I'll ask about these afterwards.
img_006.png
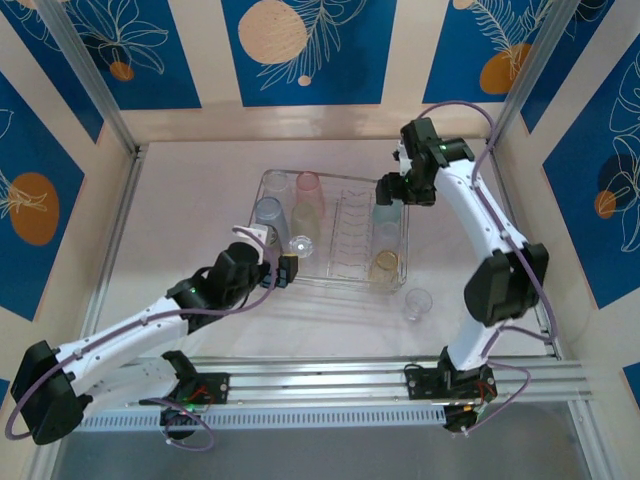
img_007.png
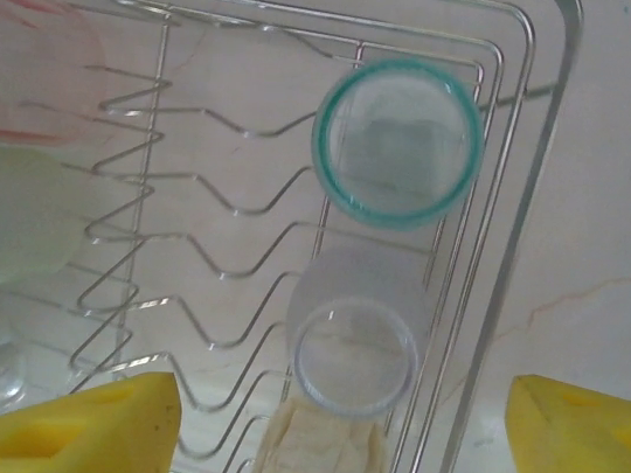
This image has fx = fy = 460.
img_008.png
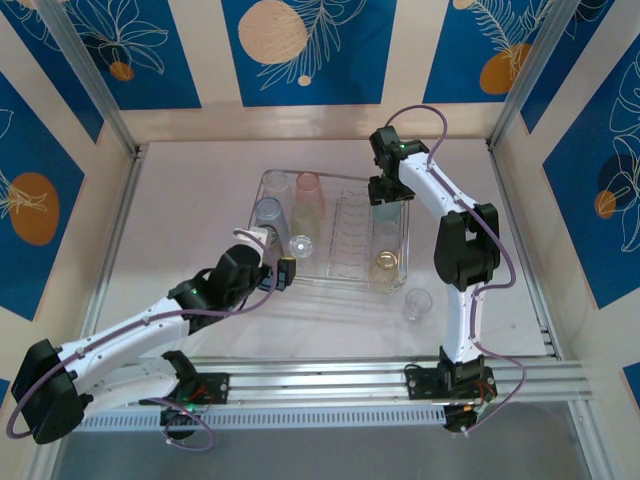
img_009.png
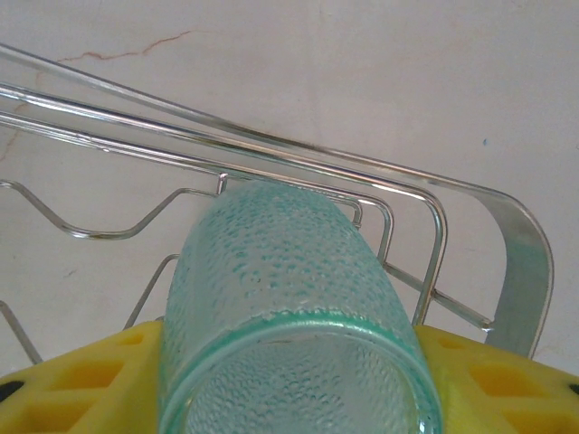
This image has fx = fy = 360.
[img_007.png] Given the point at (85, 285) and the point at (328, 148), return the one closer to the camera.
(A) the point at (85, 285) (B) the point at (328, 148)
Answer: B
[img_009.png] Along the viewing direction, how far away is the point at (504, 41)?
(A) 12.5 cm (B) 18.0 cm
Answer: B
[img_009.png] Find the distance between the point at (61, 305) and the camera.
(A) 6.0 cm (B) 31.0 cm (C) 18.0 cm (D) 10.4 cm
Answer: C
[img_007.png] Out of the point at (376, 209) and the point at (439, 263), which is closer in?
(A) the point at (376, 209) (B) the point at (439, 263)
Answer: A
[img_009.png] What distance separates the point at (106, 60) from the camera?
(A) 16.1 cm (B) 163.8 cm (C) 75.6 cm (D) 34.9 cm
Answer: A
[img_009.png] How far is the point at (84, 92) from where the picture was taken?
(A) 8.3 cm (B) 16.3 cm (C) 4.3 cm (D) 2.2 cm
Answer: B
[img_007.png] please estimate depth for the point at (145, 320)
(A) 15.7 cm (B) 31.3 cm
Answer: B
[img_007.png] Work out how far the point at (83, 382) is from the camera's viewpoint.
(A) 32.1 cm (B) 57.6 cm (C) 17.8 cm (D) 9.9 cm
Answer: A
